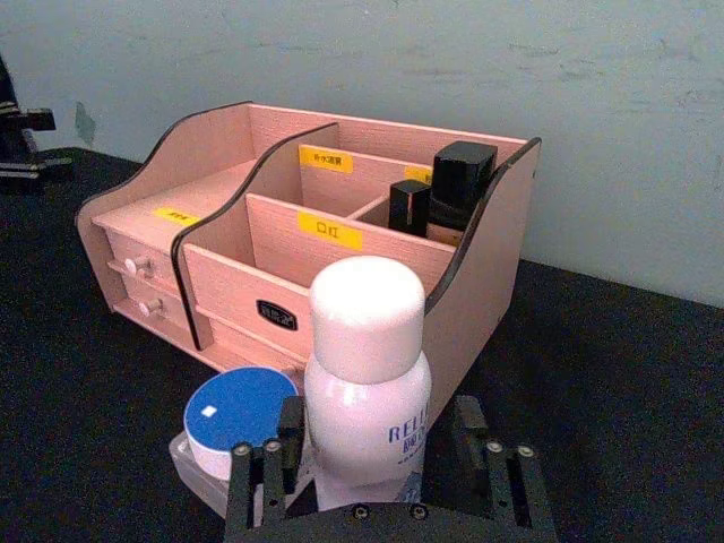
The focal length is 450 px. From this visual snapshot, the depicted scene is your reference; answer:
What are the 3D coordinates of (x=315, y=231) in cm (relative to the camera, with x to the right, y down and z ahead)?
(-2.8, -2.6, 28.6)

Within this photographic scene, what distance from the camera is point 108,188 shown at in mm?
633

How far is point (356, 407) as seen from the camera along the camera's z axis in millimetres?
137

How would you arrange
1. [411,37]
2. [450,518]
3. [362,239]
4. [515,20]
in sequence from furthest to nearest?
1. [411,37]
2. [515,20]
3. [362,239]
4. [450,518]

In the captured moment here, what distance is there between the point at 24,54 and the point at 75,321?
2.256ft

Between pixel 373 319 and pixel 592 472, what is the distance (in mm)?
191

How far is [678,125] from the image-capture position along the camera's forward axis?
33.2 cm

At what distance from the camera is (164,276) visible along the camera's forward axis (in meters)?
0.32

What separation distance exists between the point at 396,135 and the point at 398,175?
0.06 m

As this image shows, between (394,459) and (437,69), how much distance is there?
0.37 m

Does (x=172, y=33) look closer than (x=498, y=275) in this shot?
No

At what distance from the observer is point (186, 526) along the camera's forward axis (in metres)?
0.22

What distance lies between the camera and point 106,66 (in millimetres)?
666

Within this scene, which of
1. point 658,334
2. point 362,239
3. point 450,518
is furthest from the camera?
point 658,334

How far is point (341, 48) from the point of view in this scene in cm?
44.9

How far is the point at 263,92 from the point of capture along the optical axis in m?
0.53

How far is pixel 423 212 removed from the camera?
0.27 m

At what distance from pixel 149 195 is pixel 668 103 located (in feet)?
1.35

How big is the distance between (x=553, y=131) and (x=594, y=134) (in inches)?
1.25

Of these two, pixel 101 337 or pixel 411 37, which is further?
pixel 411 37

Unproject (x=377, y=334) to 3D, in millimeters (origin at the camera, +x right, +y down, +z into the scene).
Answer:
(5, 17, 125)

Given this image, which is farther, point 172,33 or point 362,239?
point 172,33

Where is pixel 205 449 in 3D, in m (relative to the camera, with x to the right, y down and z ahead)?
(-0.067, 0.077, 0.192)
